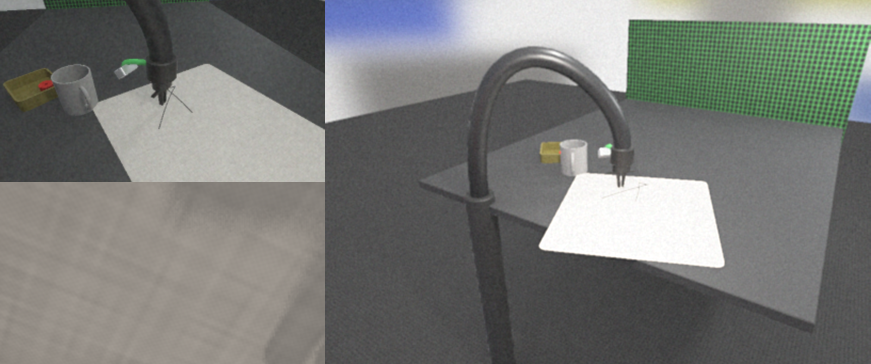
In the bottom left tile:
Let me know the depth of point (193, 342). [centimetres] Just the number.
11.1
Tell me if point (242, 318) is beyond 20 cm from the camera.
no
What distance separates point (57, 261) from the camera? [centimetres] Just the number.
10.3
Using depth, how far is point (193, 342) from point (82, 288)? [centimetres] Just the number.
2.9
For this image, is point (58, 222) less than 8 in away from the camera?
yes
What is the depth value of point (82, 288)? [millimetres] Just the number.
107
